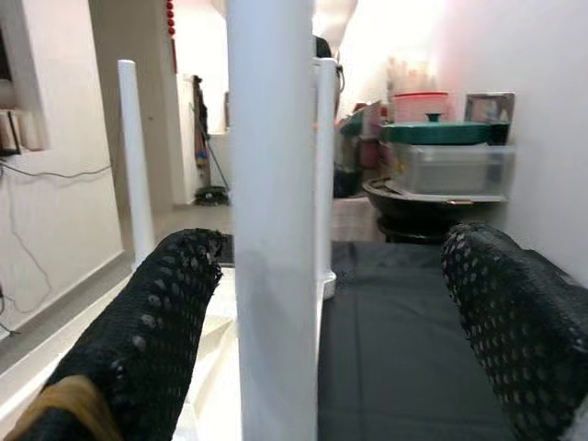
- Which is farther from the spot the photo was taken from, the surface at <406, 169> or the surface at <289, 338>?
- The surface at <406, 169>
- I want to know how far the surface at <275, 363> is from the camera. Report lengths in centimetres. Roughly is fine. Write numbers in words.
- Ten centimetres
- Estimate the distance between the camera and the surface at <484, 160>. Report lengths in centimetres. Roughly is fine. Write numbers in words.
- One hundred two centimetres
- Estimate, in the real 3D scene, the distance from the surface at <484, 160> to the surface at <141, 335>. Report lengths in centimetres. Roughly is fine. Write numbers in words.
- One hundred twelve centimetres
